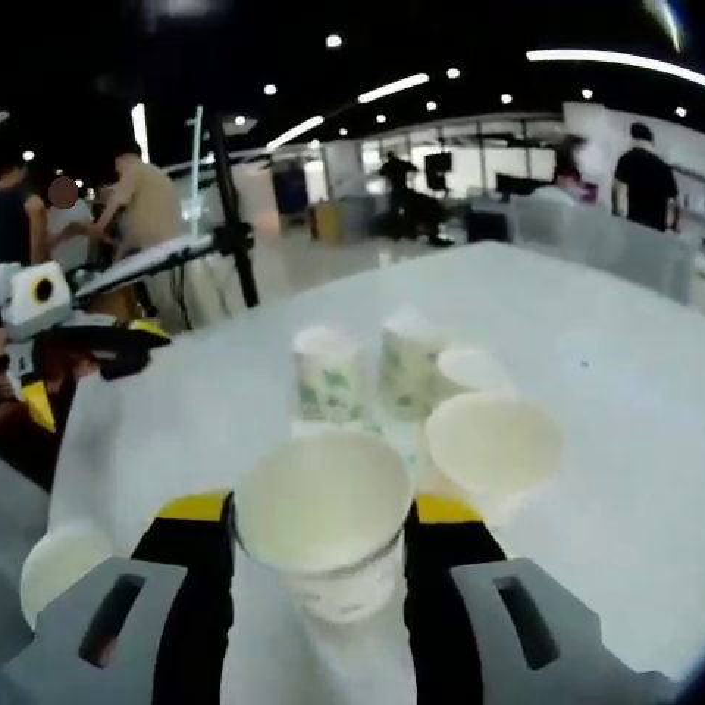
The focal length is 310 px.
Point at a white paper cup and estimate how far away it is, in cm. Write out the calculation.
Location: (328, 356)
Endpoints: (297, 377), (366, 371)
Apparent size = √((366 - 297)² + (377 - 371)²) = 69 px
Actual size ≈ 5.7 cm
Depth = focal length · actual size / apparent size = 310 · 5.7 / 69 = 25.6 cm
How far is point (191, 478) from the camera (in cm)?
24.9
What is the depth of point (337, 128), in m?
4.514
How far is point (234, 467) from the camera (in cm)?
25.6
